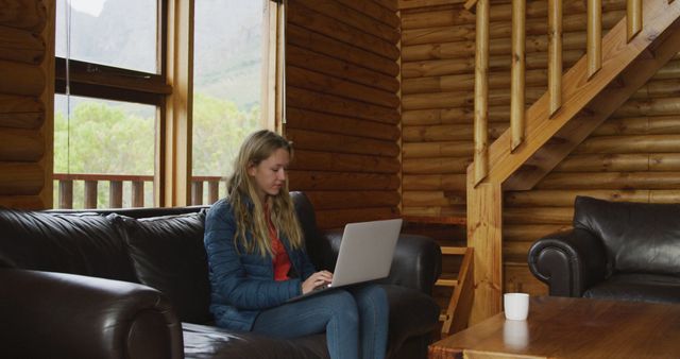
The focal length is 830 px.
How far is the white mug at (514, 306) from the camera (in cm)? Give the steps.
Edge pixels: (516, 292), (516, 320)
True size ≈ 9.8 cm
Apparent size = 320 - 292 = 28 px
Depth = focal length × true size / apparent size = 830 × 9.8 / 28 = 290.5 cm
